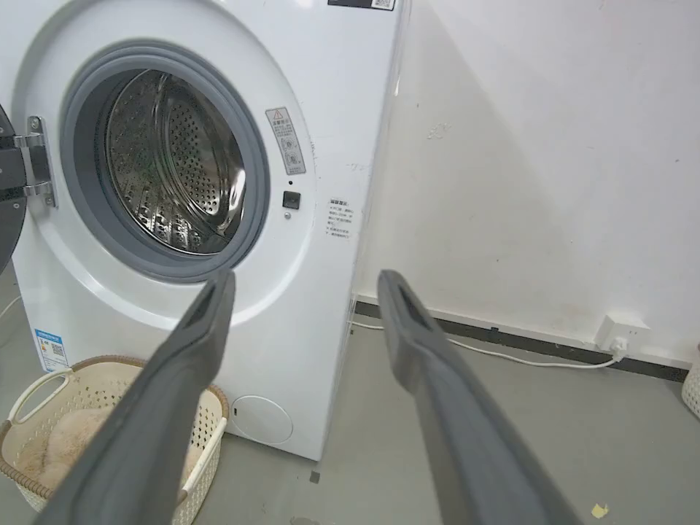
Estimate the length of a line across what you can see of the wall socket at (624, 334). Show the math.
Actual span ~ 11.3 cm
Endpoints: (599, 328), (646, 340)
Span in the image = sqrt((646 - 599)**2 + (340 - 328)**2) = 49 px
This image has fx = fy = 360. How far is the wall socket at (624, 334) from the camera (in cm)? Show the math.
Distance from the camera = focal length * actual span / span in the image = 360 * 11.3 / 49 = 83.0 cm
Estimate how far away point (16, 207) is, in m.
0.528
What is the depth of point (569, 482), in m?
0.637
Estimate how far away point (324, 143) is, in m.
0.405
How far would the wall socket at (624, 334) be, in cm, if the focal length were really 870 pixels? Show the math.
Distance from the camera = focal length * actual span / span in the image = 870 * 11.3 / 49 = 200.6 cm
